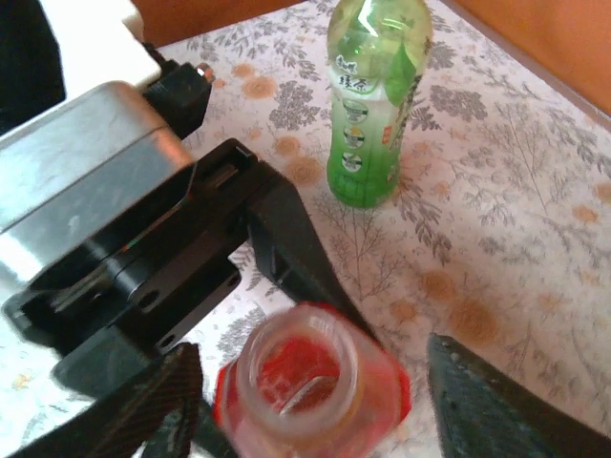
| closer: the green bottle at (372, 95) or the spot at pixel (395, 159) | green bottle at (372, 95) |
| the spot at pixel (204, 157) camera range (cm) | 15 |
| the spot at pixel (585, 49) depth estimate (cm) | 43 |
| depth at the spot at pixel (21, 357) (cm) | 31 |
| true distance the spot at pixel (53, 296) to the green bottle at (372, 95) (cm) | 21 |
| Euclidean the spot at pixel (21, 357)–the spot at pixel (204, 157) (cm) | 29 |
| camera-to-spot at pixel (53, 296) distance (cm) | 12 |
| estimated 3D distance, the spot at pixel (45, 160) to the spot at pixel (585, 49) (cm) | 56 |
